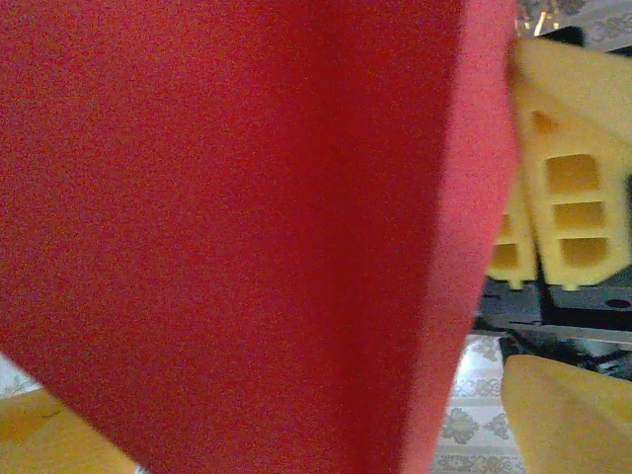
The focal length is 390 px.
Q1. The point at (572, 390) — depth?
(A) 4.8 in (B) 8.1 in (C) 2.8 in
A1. C

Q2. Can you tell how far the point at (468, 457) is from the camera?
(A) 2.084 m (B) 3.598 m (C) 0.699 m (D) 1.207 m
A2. C

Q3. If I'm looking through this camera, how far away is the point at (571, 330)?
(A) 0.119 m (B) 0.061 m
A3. A

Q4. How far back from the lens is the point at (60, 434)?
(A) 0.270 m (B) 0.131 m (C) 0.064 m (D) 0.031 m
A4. C

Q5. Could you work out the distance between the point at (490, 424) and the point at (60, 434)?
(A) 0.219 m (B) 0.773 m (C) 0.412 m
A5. B

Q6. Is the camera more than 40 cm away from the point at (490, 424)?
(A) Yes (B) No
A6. A

